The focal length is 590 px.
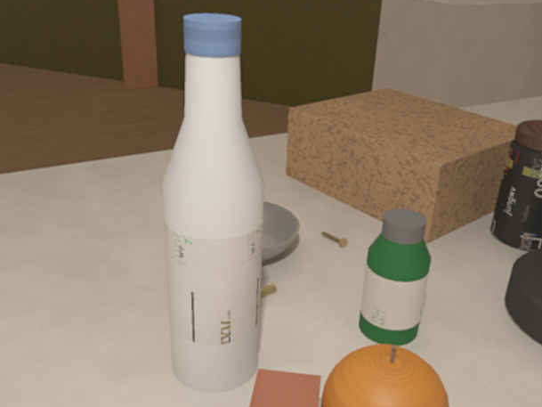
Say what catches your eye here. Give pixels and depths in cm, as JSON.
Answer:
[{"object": "box", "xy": [400, 156], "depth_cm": 57.7}, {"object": "bottle", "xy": [214, 217], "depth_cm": 33.0}, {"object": "jar", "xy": [535, 185], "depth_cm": 54.0}]

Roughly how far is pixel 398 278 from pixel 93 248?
289 mm

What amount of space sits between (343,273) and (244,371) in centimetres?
16.5

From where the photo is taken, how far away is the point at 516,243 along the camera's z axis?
0.568 m

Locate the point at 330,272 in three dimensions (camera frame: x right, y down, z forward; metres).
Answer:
(0.053, 0.062, 0.524)

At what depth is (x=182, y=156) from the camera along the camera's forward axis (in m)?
0.330

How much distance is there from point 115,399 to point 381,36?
5.951ft

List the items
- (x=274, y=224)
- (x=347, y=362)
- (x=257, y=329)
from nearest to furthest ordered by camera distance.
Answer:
(x=347, y=362), (x=257, y=329), (x=274, y=224)

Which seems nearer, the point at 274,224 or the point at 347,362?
the point at 347,362

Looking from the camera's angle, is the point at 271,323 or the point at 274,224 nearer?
the point at 271,323

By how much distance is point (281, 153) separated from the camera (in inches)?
31.12

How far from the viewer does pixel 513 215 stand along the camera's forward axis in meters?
0.562

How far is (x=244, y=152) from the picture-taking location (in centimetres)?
33.3

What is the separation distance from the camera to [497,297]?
19.56 inches

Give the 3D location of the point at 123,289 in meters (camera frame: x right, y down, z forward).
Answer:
(-0.122, 0.071, 0.490)

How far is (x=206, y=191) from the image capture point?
1.068ft

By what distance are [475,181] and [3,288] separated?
1.479 ft

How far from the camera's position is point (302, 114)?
0.673m
